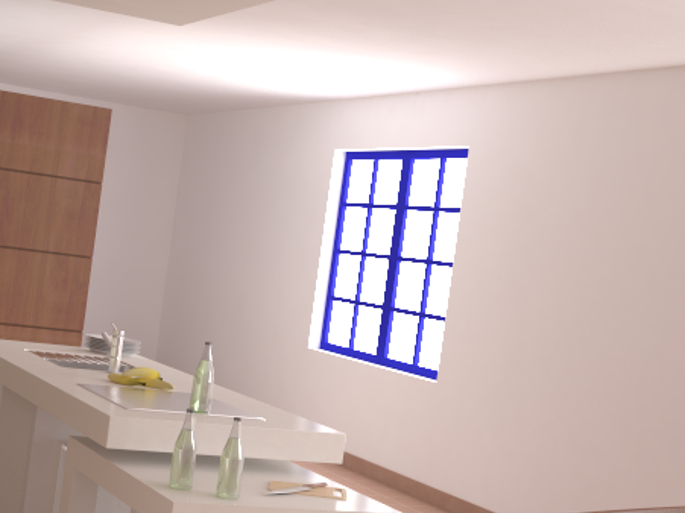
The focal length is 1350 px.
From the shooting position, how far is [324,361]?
9.44 metres

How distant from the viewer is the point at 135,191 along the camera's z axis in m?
12.1

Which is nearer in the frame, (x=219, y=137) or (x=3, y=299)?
(x=3, y=299)

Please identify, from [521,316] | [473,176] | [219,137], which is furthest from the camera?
[219,137]

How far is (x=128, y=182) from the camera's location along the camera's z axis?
12093 mm

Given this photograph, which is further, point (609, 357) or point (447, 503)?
point (447, 503)

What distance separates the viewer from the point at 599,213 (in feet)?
23.1

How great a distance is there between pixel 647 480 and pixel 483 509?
131 centimetres

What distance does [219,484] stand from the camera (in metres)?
3.80

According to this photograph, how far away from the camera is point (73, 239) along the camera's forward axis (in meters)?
7.04

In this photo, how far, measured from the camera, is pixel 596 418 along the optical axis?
22.5 feet

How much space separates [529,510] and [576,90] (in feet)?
7.37

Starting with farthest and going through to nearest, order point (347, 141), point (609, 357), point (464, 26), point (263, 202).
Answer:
1. point (263, 202)
2. point (347, 141)
3. point (609, 357)
4. point (464, 26)

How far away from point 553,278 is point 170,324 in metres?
5.48

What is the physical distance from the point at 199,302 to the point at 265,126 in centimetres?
174

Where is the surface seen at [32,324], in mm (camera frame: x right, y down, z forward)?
(-1628, 355, 6963)

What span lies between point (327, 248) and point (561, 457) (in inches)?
122

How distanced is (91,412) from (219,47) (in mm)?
4036

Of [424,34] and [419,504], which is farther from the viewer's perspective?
[419,504]

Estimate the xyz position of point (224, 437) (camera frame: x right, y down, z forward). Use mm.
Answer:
(-373, 572, 4218)

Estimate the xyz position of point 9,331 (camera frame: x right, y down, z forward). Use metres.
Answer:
(-1.74, 0.39, 6.91)

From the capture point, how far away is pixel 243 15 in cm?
667

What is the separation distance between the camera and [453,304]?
812cm
